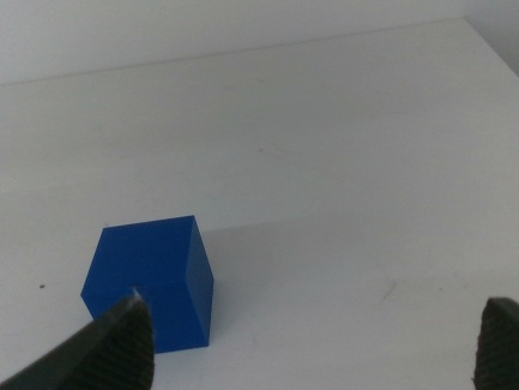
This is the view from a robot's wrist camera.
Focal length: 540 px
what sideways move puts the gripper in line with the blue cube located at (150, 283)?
2.7 inches left
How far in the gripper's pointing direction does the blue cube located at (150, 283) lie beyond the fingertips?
4.6 inches
